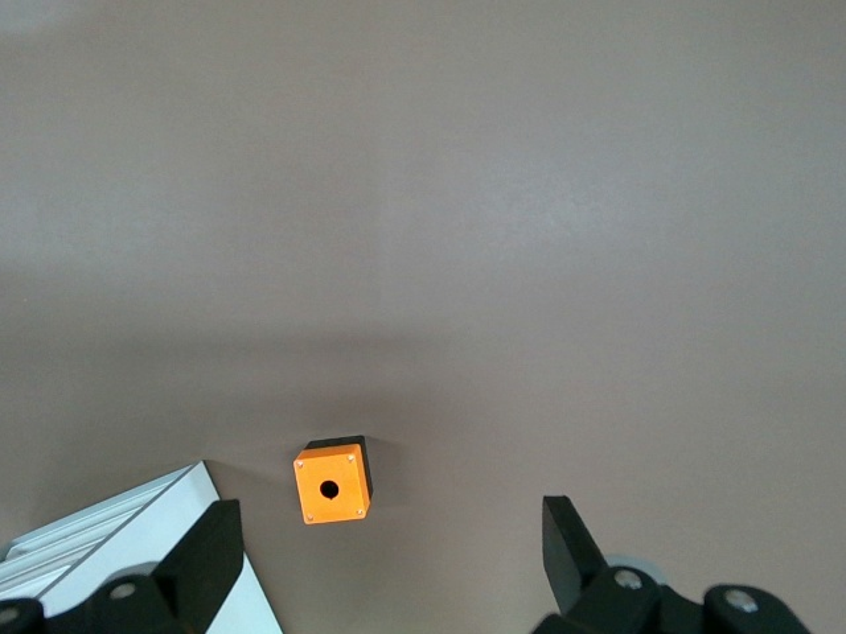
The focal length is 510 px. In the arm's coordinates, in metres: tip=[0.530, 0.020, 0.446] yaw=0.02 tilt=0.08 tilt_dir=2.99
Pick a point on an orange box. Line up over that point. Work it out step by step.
Orange box: pixel (331, 469)
Going straight down, the gripper lands at: (444, 329)
Error right in the image ≈ -0.128 m
Error up in the image ≈ -0.151 m
Image right, in the arm's axes = (cos(yaw), sin(yaw)) = (cos(0.02), sin(0.02)) = (1.000, 0.020)
Image up, in the arm's axes = (-sin(yaw), cos(yaw)) = (-0.020, 1.000)
Move = error right × image right + error up × image up = -0.128 × (1.000, 0.020) + (-0.151) × (-0.020, 1.000) = (-0.125, -0.154) m
New position = tip + move = (0.530, 0.020) + (-0.125, -0.154) = (0.405, -0.134) m
Distance to move = √((-0.125)² + (-0.154)²) = 0.198 m
Lined up to begin with (within 0.02 m)? 0.198 ≥ 0.02, so no
